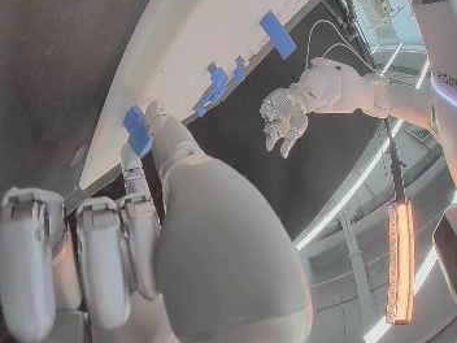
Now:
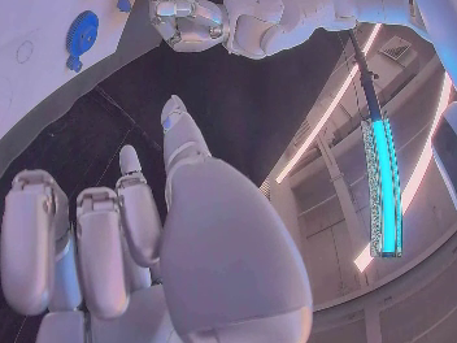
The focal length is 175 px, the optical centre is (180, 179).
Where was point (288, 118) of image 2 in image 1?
[320, 191]
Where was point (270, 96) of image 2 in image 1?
[307, 168]
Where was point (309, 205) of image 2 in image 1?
[324, 278]
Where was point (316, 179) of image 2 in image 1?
[334, 253]
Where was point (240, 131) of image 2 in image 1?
[275, 195]
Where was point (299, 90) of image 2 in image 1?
[333, 166]
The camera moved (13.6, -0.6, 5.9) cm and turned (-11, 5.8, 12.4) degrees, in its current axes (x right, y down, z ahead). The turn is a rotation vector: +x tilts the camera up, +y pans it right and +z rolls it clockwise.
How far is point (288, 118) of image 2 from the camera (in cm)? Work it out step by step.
Match in image 1: (320, 191)
Lens distortion: too large to triangulate
Depth by eye ~ 111.2 cm
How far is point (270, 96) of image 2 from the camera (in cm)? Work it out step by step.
Match in image 1: (307, 168)
Lens distortion: too large to triangulate
Depth by eye ~ 104.3 cm
